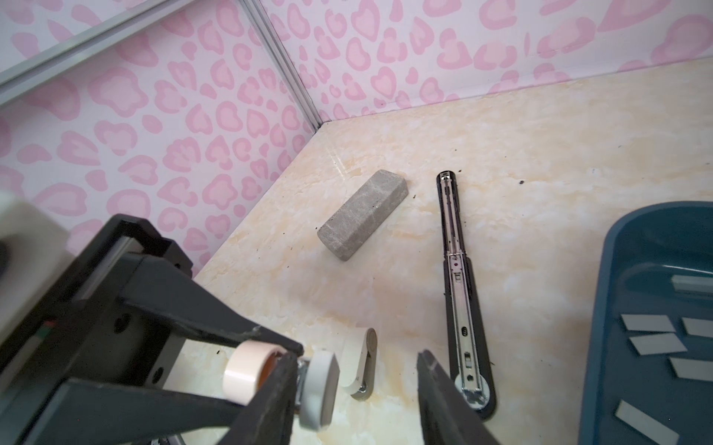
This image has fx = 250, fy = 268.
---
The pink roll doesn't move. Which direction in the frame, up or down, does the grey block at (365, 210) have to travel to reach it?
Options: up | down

down

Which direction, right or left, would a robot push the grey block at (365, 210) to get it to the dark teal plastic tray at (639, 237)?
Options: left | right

right

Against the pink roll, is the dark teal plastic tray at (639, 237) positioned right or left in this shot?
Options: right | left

right

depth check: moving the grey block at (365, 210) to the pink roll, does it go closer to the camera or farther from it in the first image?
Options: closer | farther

closer

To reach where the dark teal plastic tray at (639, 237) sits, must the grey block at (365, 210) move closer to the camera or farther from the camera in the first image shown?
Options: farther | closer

closer

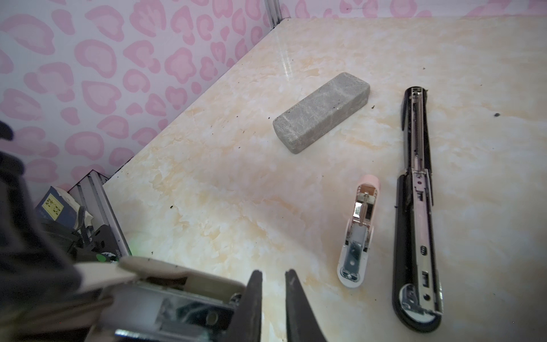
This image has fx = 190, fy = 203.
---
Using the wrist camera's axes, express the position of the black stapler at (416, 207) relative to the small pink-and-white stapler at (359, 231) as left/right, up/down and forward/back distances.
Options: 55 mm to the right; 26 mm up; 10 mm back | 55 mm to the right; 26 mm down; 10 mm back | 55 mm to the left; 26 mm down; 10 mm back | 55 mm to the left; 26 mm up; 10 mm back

55 mm to the right; 26 mm up; 10 mm back

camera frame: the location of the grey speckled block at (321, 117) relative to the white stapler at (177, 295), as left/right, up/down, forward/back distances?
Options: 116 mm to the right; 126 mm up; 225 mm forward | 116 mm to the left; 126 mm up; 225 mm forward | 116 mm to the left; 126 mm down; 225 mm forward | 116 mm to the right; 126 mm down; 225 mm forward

116 mm to the right; 126 mm up; 225 mm forward

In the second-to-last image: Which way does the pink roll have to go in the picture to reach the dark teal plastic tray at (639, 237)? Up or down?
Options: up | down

up

